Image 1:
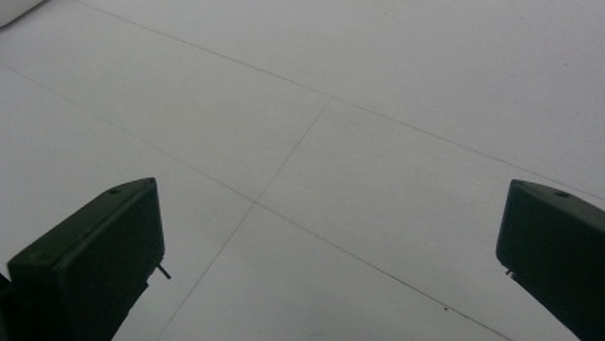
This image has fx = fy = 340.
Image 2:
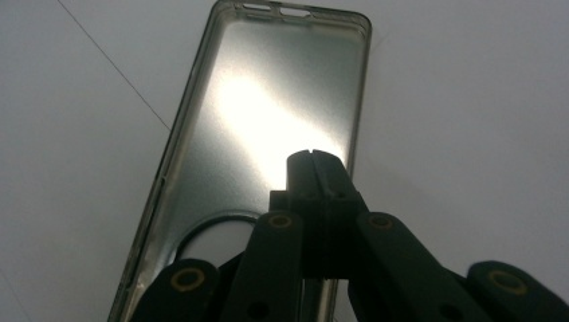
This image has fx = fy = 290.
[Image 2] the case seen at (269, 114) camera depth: 13.6 centimetres.
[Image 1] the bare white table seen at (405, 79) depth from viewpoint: 24.2 centimetres.
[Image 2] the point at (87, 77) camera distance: 14.6 centimetres.
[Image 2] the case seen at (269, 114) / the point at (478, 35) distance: 11.1 centimetres.
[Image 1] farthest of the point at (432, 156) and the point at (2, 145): The point at (2, 145).
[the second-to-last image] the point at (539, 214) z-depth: 7.7 centimetres.
